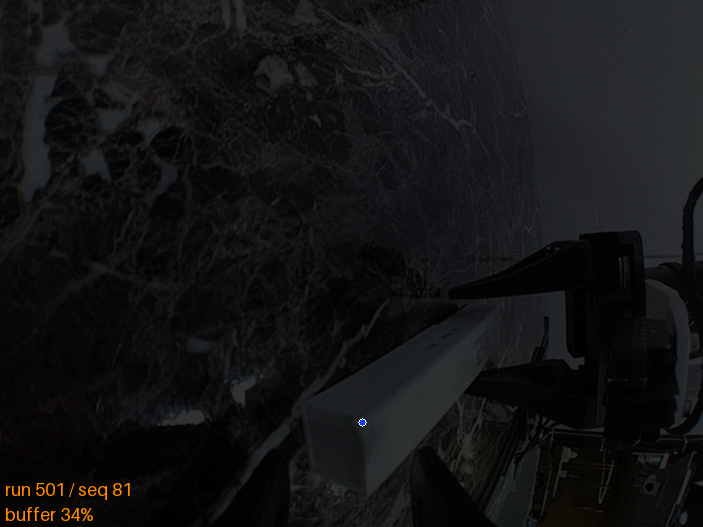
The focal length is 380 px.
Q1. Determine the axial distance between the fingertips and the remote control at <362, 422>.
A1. 1.0 cm

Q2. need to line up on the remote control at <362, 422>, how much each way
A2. right: 0.3 cm; up: 0.7 cm

